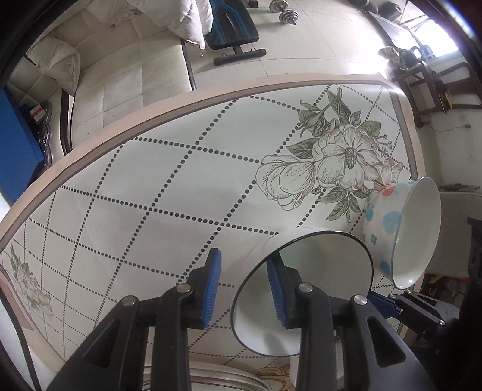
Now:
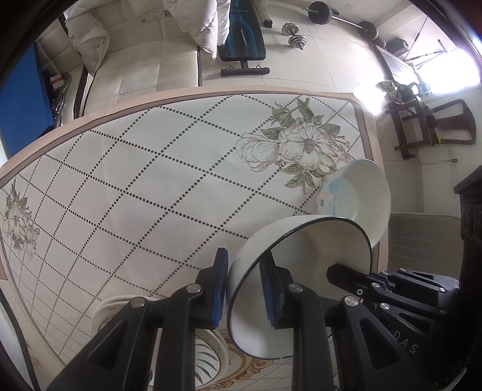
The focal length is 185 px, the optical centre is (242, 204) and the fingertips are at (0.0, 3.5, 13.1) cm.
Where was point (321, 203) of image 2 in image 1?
[372, 239]
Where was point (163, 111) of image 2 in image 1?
[141, 144]
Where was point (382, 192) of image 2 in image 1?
[435, 211]
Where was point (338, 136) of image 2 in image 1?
[379, 136]
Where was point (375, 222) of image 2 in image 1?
[423, 249]
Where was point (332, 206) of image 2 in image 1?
[389, 248]
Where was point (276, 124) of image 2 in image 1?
[307, 134]
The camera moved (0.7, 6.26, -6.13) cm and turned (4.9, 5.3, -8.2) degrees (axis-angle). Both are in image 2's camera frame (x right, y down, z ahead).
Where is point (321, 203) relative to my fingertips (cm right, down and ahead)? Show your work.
In image 1: (372, 239)
Lens distortion: too large to triangulate
Depth by eye ≈ 20.7 cm
Right of the camera ≈ 9.4 cm
Down from the camera ≈ -0.2 cm
Offset = (right, down, depth) − fingertips = (9.4, -0.2, 20.7) − (0.0, 3.5, 13.1) = (9.4, -3.7, 7.6) cm
Between the fingers? no
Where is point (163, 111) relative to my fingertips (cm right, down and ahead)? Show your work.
In image 1: (141, 144)
Lens distortion: too large to triangulate
Depth by eye ≈ 19.1 cm
Right of the camera ≈ -9.6 cm
Down from the camera ≈ -11.4 cm
Offset = (right, down, depth) − fingertips = (-9.6, -11.4, 19.1) − (0.0, 3.5, 13.1) = (-9.6, -14.9, 6.0) cm
Between the fingers? no
